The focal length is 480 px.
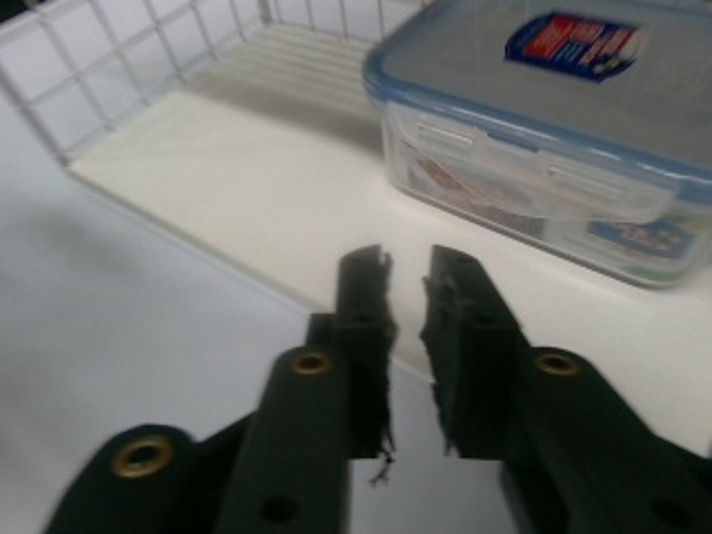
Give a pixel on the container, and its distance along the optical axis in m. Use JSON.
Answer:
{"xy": [601, 123], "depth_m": 0.126}

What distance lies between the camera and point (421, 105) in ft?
0.476

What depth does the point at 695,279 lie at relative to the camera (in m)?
0.153

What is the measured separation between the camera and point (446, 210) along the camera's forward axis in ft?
0.597

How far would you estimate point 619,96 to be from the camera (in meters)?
0.131

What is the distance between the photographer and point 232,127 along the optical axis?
0.765 feet

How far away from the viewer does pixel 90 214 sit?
227 millimetres

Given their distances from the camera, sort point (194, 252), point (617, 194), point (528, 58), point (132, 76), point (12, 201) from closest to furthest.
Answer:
point (617, 194) → point (528, 58) → point (194, 252) → point (12, 201) → point (132, 76)

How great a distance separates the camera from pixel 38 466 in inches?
6.02

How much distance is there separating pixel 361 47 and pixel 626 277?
18.9 cm

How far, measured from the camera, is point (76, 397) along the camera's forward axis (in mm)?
167

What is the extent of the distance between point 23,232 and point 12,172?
2.12 inches

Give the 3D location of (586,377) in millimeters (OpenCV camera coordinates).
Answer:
(34, 16, 71)

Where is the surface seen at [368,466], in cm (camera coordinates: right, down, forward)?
(0.4, 5.9, 14.2)

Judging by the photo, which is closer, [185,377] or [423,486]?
[423,486]

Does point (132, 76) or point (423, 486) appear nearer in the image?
point (423, 486)

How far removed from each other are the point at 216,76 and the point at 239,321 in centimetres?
15.7

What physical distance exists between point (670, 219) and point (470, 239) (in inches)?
2.51
